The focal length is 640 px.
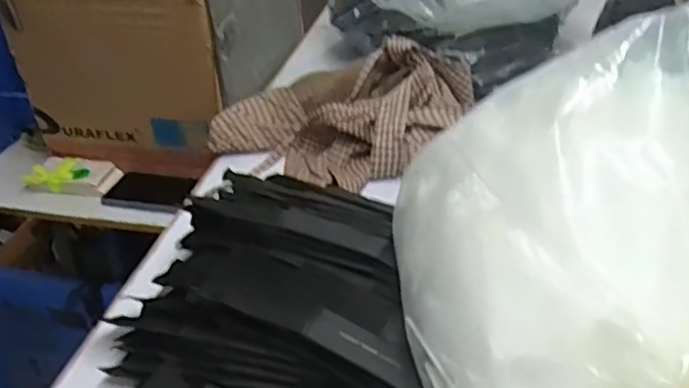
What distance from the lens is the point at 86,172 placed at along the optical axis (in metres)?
0.918

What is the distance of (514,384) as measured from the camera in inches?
15.37

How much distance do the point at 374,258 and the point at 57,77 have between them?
1.892 feet

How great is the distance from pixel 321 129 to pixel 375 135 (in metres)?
0.071

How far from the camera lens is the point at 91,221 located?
0.851 meters

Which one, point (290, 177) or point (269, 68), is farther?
point (269, 68)

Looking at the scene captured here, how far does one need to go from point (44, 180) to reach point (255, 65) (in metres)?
0.342

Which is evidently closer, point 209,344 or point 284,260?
point 209,344

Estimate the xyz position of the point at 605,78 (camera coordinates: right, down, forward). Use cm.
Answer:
(16.7, -7.4, 40.7)

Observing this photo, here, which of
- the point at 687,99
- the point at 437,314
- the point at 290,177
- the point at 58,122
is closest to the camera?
the point at 687,99

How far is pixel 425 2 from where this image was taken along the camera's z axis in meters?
0.867

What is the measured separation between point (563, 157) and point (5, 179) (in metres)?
0.887

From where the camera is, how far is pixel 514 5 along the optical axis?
2.878 ft

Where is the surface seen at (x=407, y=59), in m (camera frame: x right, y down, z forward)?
(0.079, -0.170, 0.806)

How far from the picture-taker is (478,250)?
42.9 cm

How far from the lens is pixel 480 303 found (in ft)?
1.369

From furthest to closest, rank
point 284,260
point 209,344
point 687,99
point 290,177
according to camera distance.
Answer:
point 290,177, point 284,260, point 209,344, point 687,99

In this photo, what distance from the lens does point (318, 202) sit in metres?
0.654

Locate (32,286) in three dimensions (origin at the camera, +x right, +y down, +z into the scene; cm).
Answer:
(-62.4, 18.5, 127.3)

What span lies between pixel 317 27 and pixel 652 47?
83.1 centimetres

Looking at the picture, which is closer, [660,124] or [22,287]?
[660,124]

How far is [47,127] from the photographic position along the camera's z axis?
0.936 metres
